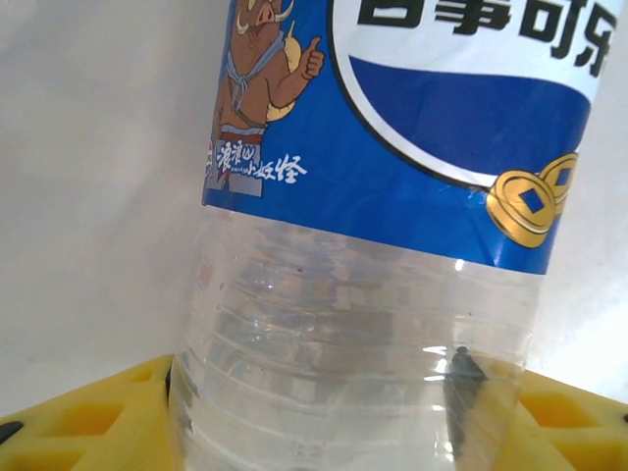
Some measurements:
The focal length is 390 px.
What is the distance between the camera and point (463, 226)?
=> 6.1 centimeters
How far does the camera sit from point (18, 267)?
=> 12.3 centimeters
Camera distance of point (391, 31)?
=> 6.0 centimeters
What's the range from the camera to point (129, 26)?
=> 11.1 centimeters
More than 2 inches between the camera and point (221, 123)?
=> Yes
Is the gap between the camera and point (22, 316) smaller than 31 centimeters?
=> Yes
